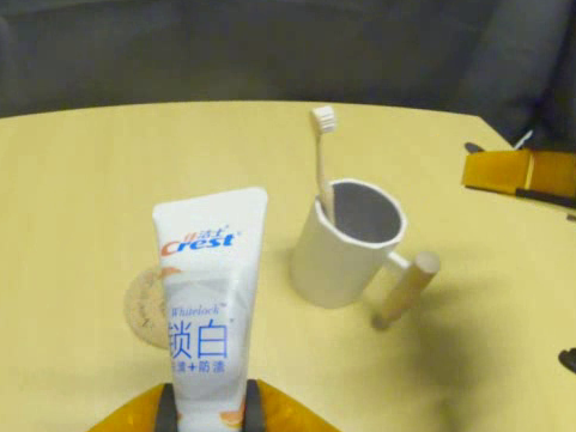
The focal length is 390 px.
[request] closer to camera: the toothpaste at x=210, y=318 or the white cup at x=344, y=249?
[reply] toothpaste
[request] Tell me the distance between the camera and the round coaster at x=145, y=304. (in cm) Round it. Digits only.
[reply] 34
[request] Depth to the spot at x=369, y=269, please. (in cm) Round it. Digits only.
[reply] 34
[request] How far away from the viewer does the spot at x=392, y=208 sit (cm)? Round it. Digits only.
[reply] 35
[request] What's the camera's distance to the spot at x=218, y=72 (cm)? Round it. Digits only.
[reply] 60
